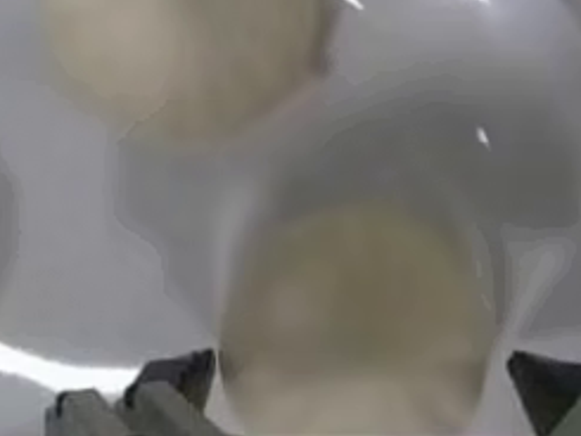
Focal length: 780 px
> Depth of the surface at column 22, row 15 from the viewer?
9.4 inches
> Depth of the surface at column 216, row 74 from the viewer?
9.0 inches
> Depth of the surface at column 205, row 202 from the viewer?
9.7 inches
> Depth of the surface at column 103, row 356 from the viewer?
9.8 inches
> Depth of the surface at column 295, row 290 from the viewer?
9.3 inches
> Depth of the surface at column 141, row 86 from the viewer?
9.1 inches
